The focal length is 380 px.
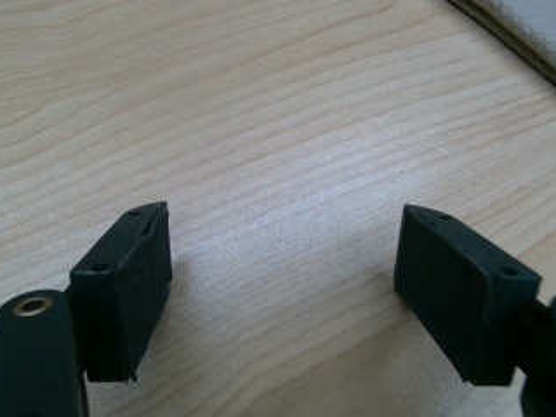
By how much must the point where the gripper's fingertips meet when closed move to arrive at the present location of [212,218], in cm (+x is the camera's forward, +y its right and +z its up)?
(0.1, -2.0, 0.5)

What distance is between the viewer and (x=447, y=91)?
0.15m

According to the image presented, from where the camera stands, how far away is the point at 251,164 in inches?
4.96

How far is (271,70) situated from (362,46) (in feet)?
0.14

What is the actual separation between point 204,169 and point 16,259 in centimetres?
6.2

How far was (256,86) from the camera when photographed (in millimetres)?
145

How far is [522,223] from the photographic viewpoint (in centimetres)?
12.2

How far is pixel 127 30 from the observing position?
15.7cm

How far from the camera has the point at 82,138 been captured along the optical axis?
126mm

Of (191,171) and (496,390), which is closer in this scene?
(496,390)

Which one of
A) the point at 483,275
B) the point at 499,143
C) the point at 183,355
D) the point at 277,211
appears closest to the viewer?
the point at 483,275

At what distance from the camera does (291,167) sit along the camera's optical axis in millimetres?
127

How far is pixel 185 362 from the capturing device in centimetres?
9.3

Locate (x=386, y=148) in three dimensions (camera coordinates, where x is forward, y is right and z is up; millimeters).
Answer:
(134, 37, 21)

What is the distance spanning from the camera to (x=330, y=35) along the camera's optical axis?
0.16 meters

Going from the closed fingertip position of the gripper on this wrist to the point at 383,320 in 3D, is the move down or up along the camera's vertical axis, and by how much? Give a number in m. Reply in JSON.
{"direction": "down", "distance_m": 0.022}

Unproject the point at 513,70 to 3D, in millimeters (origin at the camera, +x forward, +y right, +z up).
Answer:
(159, 94, 56)

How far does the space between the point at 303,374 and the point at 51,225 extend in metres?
0.09

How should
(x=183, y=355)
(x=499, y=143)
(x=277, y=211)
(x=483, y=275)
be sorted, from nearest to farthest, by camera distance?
(x=483, y=275) < (x=183, y=355) < (x=277, y=211) < (x=499, y=143)

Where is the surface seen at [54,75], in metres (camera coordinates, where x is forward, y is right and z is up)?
(0.141, -0.088, 0.052)

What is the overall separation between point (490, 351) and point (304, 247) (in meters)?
0.06

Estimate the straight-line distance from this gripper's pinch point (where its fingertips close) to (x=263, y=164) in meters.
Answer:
0.03

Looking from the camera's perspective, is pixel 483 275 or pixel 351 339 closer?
pixel 483 275

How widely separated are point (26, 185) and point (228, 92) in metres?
0.08

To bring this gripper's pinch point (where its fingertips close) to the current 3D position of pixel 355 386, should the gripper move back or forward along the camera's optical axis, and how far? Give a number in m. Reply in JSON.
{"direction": "back", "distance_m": 0.020}

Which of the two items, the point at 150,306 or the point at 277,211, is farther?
the point at 277,211

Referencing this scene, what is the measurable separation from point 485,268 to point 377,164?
68 mm
